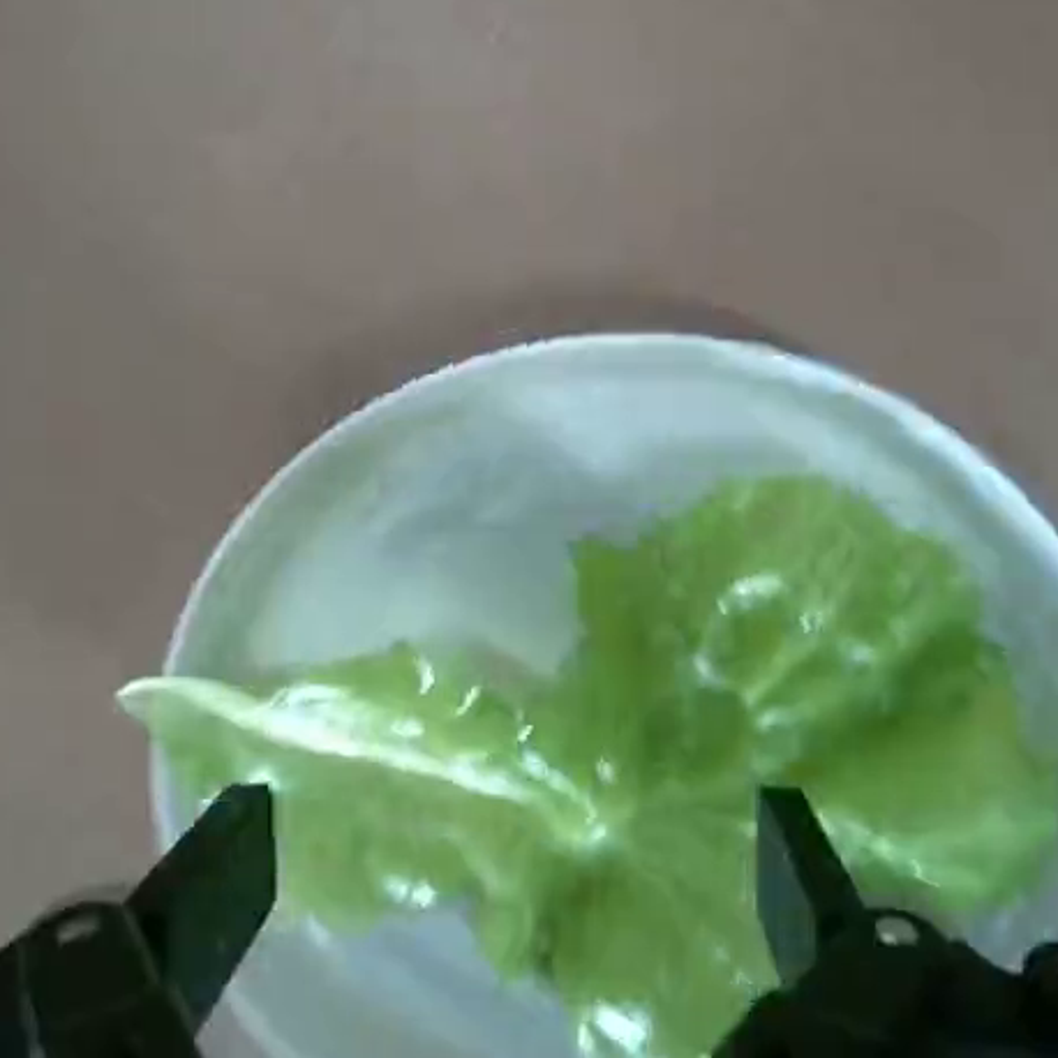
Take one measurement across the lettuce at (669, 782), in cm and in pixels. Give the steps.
Actual span ≈ 14.4 cm
Edges: (301, 907), (1008, 669)
Span in pixels = √((1008 − 301)² + (907 − 669)²) = 746 px
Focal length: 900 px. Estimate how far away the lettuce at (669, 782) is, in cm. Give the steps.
Depth = focal length × actual span / span in pixels = 900 × 14.4 / 746 = 17.4 cm
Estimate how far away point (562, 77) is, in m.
0.157
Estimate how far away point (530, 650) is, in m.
0.179
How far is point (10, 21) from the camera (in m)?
0.160
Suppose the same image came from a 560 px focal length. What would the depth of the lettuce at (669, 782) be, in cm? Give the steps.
Depth = focal length × actual span / span in pixels = 560 × 14.4 / 746 = 10.8 cm
